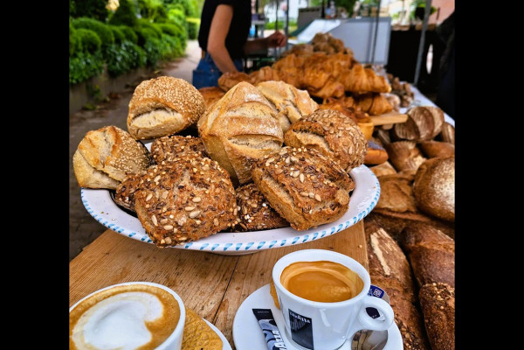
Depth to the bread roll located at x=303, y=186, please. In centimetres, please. Maybe 45.4 centimetres.
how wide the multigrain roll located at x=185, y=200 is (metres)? My estimate is 0.096 metres.
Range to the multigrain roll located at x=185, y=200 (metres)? The camera is 0.427 metres from the multigrain roll located at x=185, y=200.
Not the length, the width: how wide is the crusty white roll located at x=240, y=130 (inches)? That'd be about 3.9 inches.
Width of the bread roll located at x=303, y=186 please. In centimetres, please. 7.7 centimetres wide.
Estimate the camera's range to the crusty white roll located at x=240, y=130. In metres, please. Roughly 0.507 metres.
